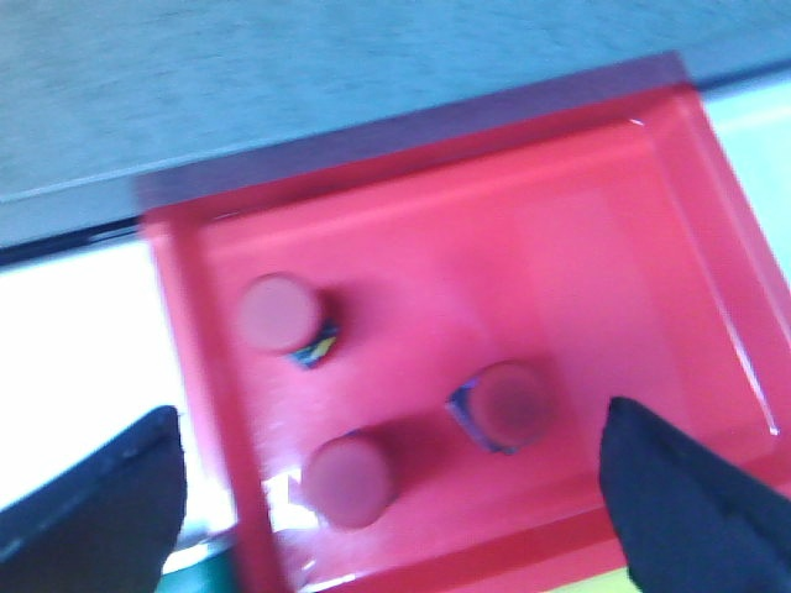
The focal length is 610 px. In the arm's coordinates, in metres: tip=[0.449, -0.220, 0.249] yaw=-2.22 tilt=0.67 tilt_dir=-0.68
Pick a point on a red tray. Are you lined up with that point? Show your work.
Red tray: at (595, 252)
Spot straight below the gripper: (398, 469)
Gap right in the image ≈ 0.120 m
Gap up in the image ≈ 0.121 m
Image right, in the arm's axes = (cos(yaw), sin(yaw)) = (cos(-2.22), sin(-2.22)) = (-0.605, -0.797)
Image up, in the arm's axes = (-sin(yaw), cos(yaw)) = (0.797, -0.605)
Move = gap right * image right + gap up * image up = 0.120 * (-0.605, -0.797) + 0.121 * (0.797, -0.605) = (0.024, -0.169) m
New position = tip + move = (0.449, -0.220) + (0.024, -0.169) = (0.473, -0.389) m
Length of the move = sqrt(0.024^2 + (-0.169)^2) = 0.171 m
Lined up (within 0.02 m)? 0.171 >= 0.02, so no
